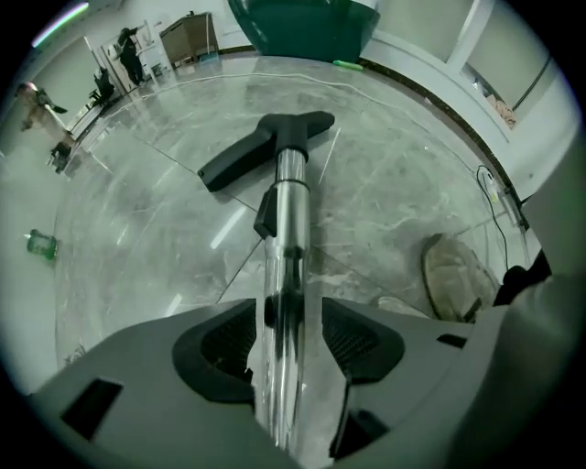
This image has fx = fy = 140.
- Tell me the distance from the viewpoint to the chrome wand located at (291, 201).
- 0.129 m
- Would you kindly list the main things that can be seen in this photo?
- A shiny metal tube with a black end piece, grey gripper jaws, a glossy tiled floor, a shoe, a large green object, a black cable and people in the background are in view.
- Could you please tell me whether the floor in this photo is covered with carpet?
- No, it isn't.
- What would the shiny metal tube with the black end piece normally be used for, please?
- Cleaning floors, most likely by vacuuming.
